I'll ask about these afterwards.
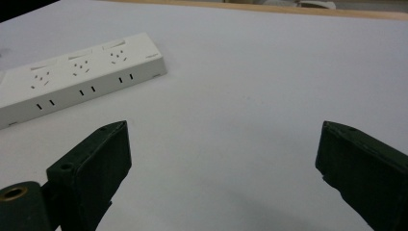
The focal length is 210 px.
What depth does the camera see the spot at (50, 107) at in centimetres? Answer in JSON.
{"value_cm": 22.4}
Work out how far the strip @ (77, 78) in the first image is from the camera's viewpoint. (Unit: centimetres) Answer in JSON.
{"value_cm": 22.8}
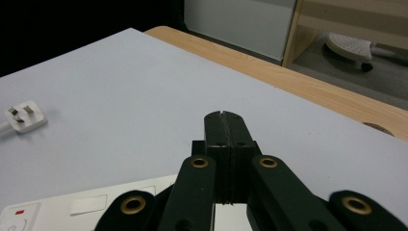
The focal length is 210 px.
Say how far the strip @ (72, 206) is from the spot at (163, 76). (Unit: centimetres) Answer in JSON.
{"value_cm": 24.3}
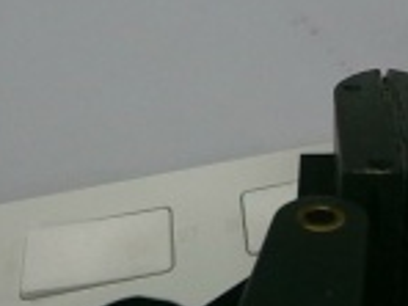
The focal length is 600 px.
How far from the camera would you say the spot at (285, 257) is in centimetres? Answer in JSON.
{"value_cm": 6.5}
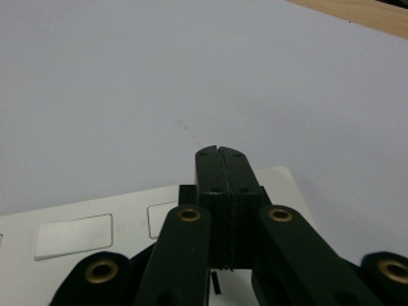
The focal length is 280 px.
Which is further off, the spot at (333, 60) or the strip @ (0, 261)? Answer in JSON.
{"value": "spot at (333, 60)"}
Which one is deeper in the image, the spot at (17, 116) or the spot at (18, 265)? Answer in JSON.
{"value": "spot at (17, 116)"}
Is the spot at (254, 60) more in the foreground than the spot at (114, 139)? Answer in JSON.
{"value": false}
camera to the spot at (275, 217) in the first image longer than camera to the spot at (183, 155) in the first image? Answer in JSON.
{"value": false}
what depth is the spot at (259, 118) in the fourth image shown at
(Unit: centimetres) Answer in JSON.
{"value_cm": 17.3}
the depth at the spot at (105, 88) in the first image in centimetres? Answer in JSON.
{"value_cm": 23.8}
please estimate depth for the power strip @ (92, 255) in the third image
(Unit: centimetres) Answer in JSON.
{"value_cm": 12.7}
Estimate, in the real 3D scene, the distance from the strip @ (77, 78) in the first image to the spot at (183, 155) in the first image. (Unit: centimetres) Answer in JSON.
{"value_cm": 15.3}
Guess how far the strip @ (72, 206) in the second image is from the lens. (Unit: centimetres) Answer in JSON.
{"value_cm": 18.3}
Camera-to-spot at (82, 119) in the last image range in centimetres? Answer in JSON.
{"value_cm": 17.6}
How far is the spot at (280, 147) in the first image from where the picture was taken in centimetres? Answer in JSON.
{"value_cm": 16.5}
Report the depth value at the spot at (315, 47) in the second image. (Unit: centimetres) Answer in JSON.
{"value_cm": 169.7}
